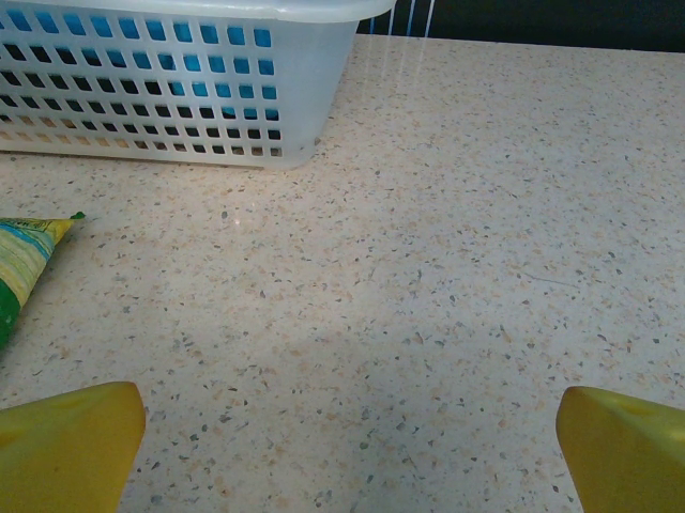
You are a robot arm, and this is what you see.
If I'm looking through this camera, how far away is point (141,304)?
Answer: 18.6 cm
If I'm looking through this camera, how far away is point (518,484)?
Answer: 14.8 cm
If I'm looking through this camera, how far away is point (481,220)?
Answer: 23.5 cm
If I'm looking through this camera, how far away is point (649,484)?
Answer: 6.7 cm
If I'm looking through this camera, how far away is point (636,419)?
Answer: 7.3 cm
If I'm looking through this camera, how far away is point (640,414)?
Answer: 7.5 cm
